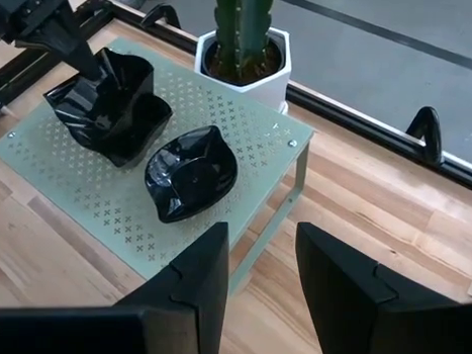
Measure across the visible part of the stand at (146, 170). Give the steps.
True size: about 22.7 cm
Edges: (98, 239), (210, 81)
Apparent size = sqrt((210 - 98)^2 + (239 - 81)^2) = 194 px
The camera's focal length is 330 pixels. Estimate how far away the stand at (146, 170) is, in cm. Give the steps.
Distance from the camera = focal length * true size / apparent size = 330 * 22.7 / 194 = 38.6 cm
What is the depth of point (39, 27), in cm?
28.7
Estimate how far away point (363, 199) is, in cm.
47.5
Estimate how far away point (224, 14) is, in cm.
37.1
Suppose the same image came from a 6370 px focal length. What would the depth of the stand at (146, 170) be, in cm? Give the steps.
Distance from the camera = focal length * true size / apparent size = 6370 * 22.7 / 194 = 745.4 cm
